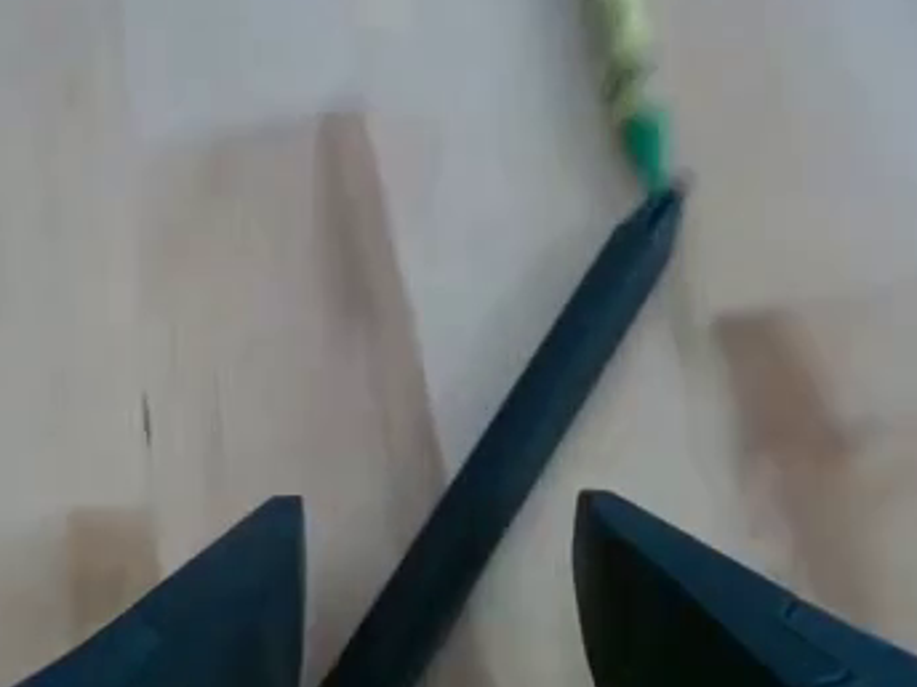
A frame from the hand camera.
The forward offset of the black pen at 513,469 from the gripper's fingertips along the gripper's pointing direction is 2 cm.
